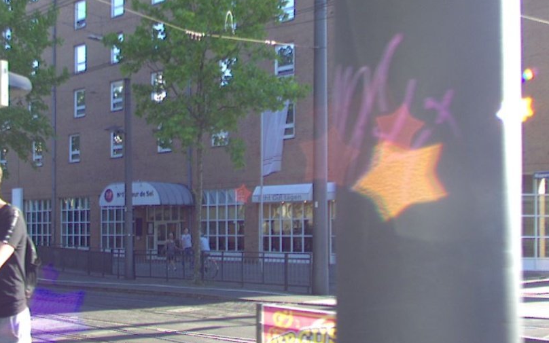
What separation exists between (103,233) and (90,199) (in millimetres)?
2173

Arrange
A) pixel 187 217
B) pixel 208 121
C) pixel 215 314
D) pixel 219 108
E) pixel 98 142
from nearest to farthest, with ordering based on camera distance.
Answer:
pixel 215 314
pixel 219 108
pixel 208 121
pixel 187 217
pixel 98 142

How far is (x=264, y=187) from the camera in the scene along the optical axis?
33829 mm

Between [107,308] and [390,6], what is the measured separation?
1237 cm

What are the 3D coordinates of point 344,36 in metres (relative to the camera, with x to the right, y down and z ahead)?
(0.19, -0.38, 2.09)

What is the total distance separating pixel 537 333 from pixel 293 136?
22.7 meters

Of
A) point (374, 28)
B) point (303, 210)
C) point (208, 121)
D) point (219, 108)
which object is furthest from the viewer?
point (303, 210)

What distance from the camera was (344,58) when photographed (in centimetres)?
204

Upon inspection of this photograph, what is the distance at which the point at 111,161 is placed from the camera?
39.7 m

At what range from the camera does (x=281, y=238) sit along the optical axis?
33.4 metres

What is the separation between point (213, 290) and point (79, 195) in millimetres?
26571

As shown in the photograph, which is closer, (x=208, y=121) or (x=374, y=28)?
(x=374, y=28)

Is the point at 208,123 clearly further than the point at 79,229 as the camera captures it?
No

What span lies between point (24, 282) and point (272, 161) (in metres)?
24.2

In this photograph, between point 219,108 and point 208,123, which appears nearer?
point 219,108

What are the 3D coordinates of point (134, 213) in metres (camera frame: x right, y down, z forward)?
(-8.07, 2.35, 38.44)

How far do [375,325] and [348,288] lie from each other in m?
10.1

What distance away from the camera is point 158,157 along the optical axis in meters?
37.7

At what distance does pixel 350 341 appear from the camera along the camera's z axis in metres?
9.77

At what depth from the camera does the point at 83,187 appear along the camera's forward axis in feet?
134

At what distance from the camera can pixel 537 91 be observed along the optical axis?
2781 centimetres

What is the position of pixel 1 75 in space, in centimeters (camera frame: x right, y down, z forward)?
(-224, -78, 532)

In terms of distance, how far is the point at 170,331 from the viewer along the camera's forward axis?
1040 cm
